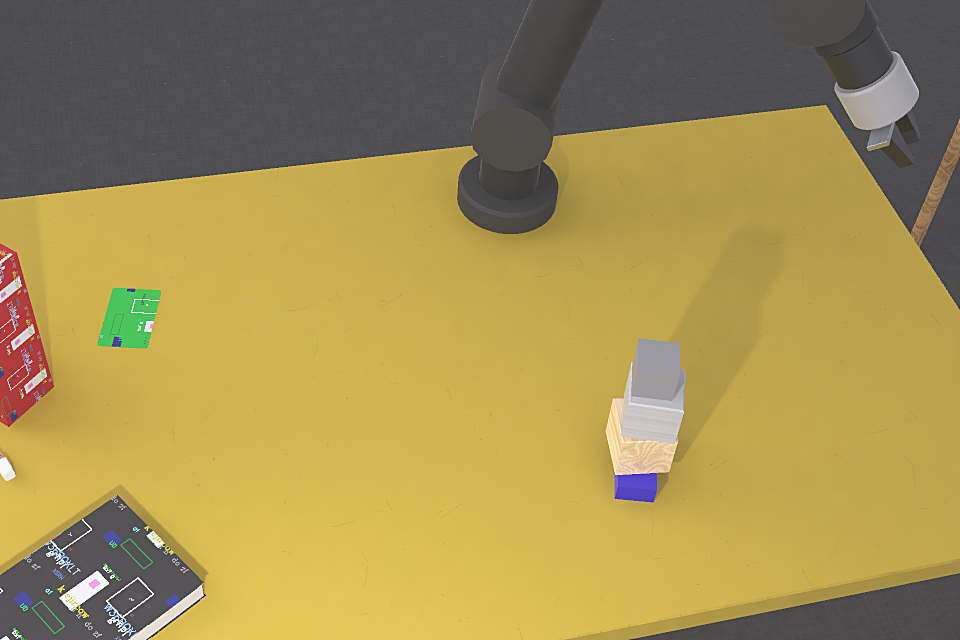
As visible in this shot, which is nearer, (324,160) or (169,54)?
(324,160)

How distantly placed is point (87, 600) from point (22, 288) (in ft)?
0.995

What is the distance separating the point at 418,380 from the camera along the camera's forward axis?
4.641 feet

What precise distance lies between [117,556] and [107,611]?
57mm

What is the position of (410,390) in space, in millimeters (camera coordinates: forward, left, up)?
(1405, 74, -75)

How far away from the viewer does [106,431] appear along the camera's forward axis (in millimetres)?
1343

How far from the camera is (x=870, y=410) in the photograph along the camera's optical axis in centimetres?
142.8

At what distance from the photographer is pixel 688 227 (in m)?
1.602

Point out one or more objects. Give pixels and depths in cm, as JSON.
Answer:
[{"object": "card", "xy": [129, 318], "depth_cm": 144.5}]

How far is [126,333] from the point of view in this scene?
56.33 inches

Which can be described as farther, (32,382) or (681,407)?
(32,382)

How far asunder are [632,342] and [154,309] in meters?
0.532

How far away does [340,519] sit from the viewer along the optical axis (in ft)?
4.235

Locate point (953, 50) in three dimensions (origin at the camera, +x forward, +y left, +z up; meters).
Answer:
(3.301, -1.187, 0.675)

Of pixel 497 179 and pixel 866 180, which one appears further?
pixel 866 180

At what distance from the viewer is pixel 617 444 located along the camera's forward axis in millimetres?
1304

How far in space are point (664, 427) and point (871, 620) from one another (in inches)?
44.09

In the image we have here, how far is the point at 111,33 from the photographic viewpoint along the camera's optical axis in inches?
123.02
